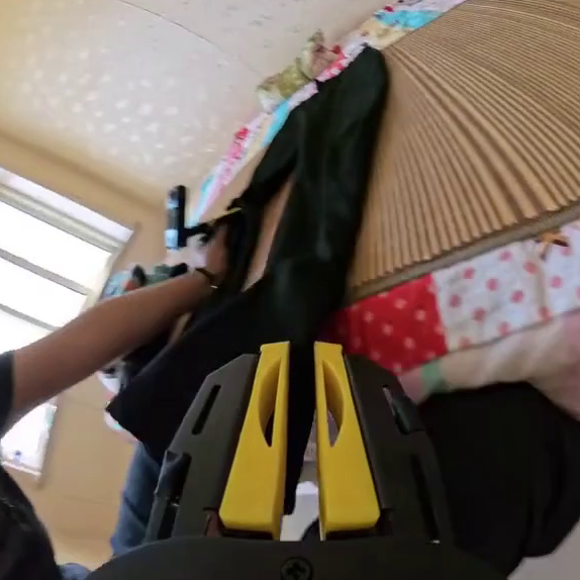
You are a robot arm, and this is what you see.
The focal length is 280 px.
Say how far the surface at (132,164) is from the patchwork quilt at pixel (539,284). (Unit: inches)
98.8 inches.

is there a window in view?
Yes, on the left side.

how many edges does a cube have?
12 edges

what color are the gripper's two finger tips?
They're yellow.

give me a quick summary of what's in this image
A tilted wrist-camera view of a gripper in front of a dark garment laid on a ribbed tan surface with patchwork fabric around it, with someone's arm reaching in from the left near a bright window.

